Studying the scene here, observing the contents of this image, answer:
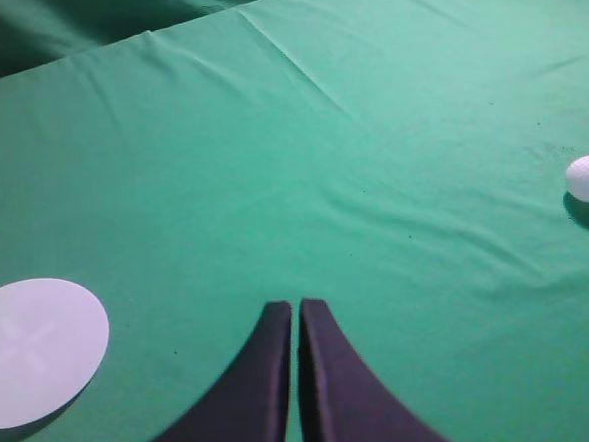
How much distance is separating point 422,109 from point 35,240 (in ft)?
1.302

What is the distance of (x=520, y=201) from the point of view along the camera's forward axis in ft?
1.398

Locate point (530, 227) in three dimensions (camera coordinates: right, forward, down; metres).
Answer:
(0.194, 0.408, 0.005)

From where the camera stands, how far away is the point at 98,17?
0.648m

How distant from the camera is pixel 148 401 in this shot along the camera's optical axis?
1.096 ft

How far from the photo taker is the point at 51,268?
0.412 meters

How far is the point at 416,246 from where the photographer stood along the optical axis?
0.403m

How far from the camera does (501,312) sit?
1.184 feet

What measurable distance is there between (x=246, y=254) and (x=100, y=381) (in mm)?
142

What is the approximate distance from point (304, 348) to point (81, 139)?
1.626ft

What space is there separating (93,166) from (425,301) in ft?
1.128

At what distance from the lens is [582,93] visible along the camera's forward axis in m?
0.516

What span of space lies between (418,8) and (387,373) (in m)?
0.508

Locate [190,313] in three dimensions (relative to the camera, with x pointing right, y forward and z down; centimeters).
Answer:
(-8.0, 37.7, 7.0)

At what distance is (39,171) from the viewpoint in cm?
49.2

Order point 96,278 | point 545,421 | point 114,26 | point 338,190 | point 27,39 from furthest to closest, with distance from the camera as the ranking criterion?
point 114,26
point 27,39
point 338,190
point 96,278
point 545,421

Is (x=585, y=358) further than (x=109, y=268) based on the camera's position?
No

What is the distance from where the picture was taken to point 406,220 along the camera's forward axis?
1.383 feet

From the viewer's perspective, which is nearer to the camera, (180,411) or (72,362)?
(180,411)

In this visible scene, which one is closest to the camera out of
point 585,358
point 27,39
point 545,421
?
point 545,421

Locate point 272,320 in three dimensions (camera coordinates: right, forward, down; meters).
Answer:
(-0.005, 0.105, 0.021)

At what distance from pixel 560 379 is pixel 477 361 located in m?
0.052

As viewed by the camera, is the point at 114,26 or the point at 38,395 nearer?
the point at 38,395
